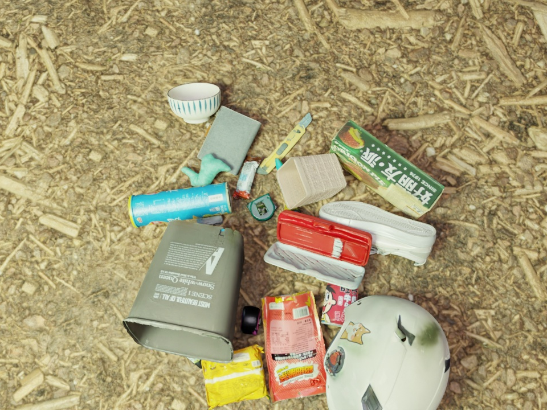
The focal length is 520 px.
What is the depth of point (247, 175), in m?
1.130
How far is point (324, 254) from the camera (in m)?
1.001
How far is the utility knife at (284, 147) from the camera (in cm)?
116.8
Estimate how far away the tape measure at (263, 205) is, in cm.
112.9
